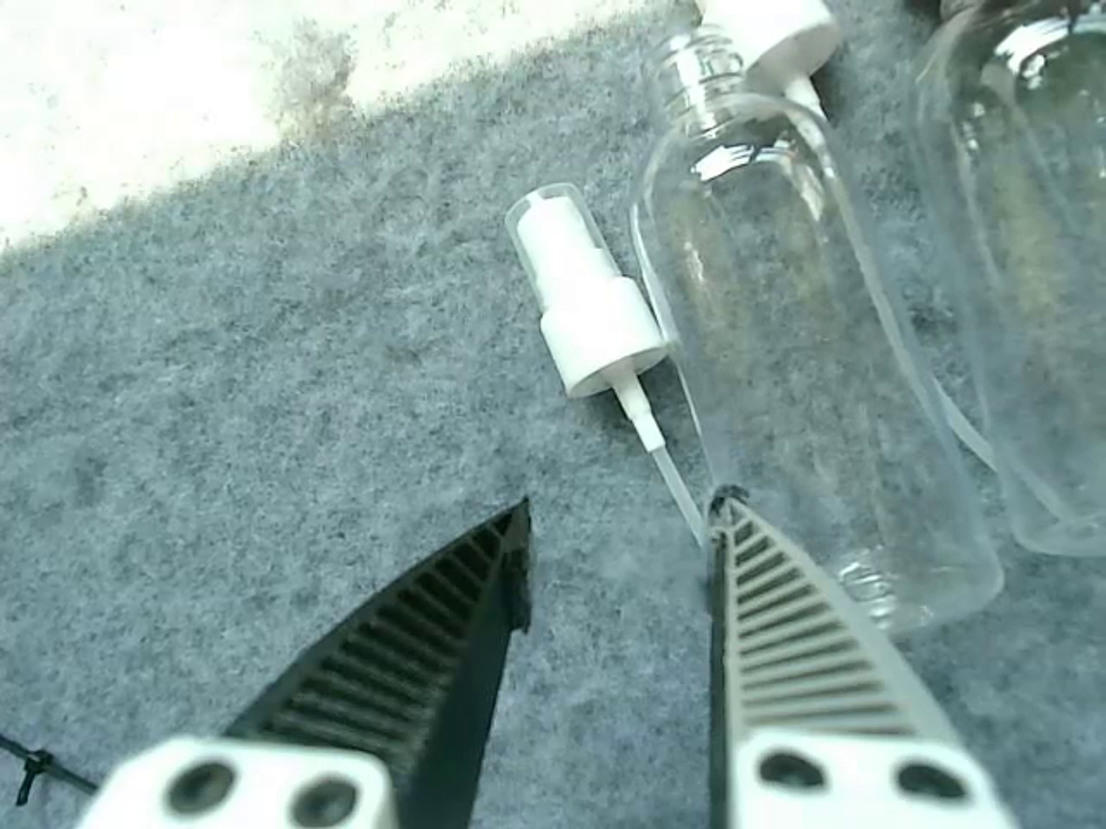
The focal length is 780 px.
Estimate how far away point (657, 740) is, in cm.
16.6
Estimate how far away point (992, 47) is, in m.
0.132
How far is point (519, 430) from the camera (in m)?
0.175
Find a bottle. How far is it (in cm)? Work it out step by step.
Position in the image: (807, 380)
Edges: (678, 35), (895, 631)
Size in pixels = sqrt((895 - 678)**2 + (631 - 35)**2) = 634 px
Actual size ~ 12.3 cm
Depth = focal length * actual size / size in pixels = 780 * 12.3 / 634 = 15.1 cm
